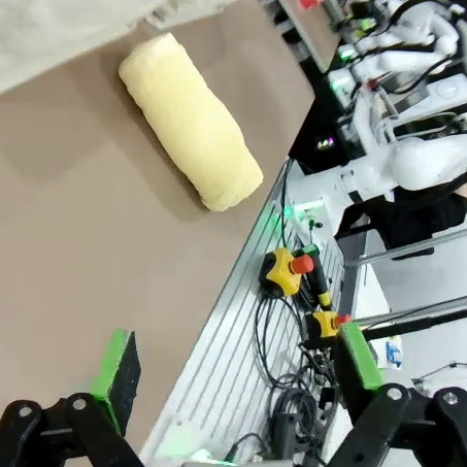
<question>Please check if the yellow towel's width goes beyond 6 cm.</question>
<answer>yes</answer>
